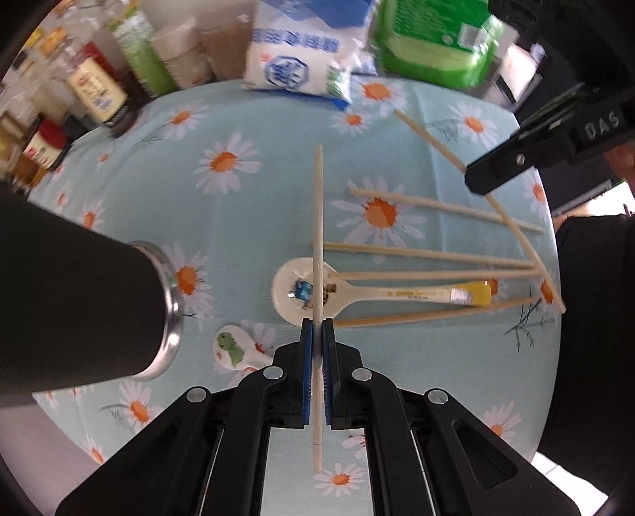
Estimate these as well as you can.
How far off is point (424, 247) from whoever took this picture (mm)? 162 mm.
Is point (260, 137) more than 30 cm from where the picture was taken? No.
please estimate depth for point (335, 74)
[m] 0.171 m.
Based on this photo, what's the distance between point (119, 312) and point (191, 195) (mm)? 113 mm.
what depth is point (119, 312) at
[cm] 10.5 cm.
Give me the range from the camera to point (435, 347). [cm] 14.9 cm.
